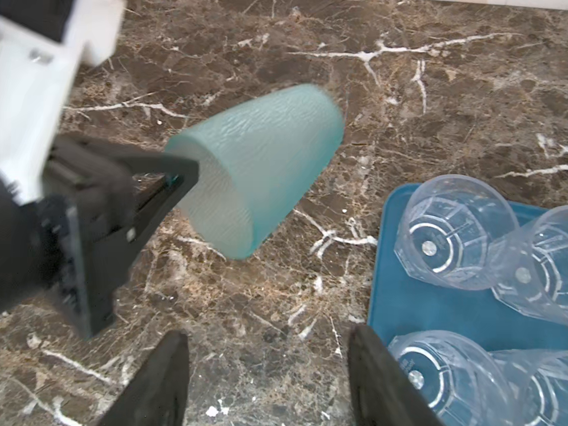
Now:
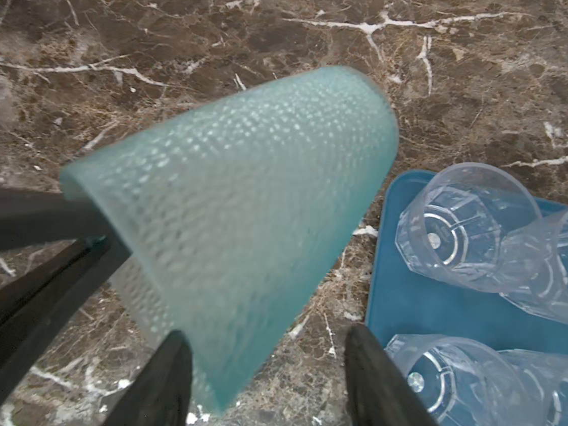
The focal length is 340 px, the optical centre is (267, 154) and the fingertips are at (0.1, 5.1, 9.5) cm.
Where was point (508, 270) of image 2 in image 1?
[496, 272]
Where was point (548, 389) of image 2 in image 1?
[545, 387]
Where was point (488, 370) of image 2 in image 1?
[478, 366]
